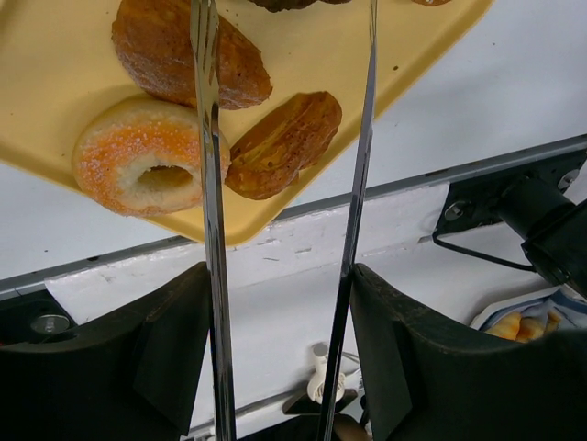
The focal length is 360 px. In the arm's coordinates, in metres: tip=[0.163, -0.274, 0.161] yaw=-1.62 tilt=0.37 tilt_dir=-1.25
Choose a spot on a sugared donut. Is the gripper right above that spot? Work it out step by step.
Sugared donut: at (135, 160)
Spot straight below the gripper: (215, 112)
Gap right in the image ≈ -0.057 m
Gap up in the image ≈ -0.005 m
Image right, in the arm's axes = (cos(yaw), sin(yaw)) = (cos(-1.62), sin(-1.62)) = (-0.049, -0.999)
Image up, in the arm's axes = (-sin(yaw), cos(yaw)) = (0.999, -0.049)
Move = gap right × image right + gap up × image up = -0.057 × (-0.049, -0.999) + (-0.005) × (0.999, -0.049) = (-0.002, 0.057) m
Target = tip + move = (0.163, -0.274) + (-0.002, 0.057) = (0.161, -0.217) m
Distance to move = √((-0.002)² + 0.057²) = 0.057 m
Lined up (within 0.02 m)? 0.057 ≥ 0.02, so no
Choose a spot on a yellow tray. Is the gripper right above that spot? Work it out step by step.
Yellow tray: at (61, 73)
Spot straight below the gripper: (215, 112)
Gap right in the image ≈ -0.083 m
Gap up in the image ≈ 0.039 m
Image right, in the arm's axes = (cos(yaw), sin(yaw)) = (cos(-1.62), sin(-1.62)) = (-0.049, -0.999)
Image up, in the arm's axes = (-sin(yaw), cos(yaw)) = (0.999, -0.049)
Move = gap right × image right + gap up × image up = -0.083 × (-0.049, -0.999) + 0.039 × (0.999, -0.049) = (0.043, 0.081) m
Target = tip + move = (0.163, -0.274) + (0.043, 0.081) = (0.206, -0.193) m
Distance to move = √(0.043² + 0.081²) = 0.092 m
Lined up (within 0.02 m)? 0.092 ≥ 0.02, so no
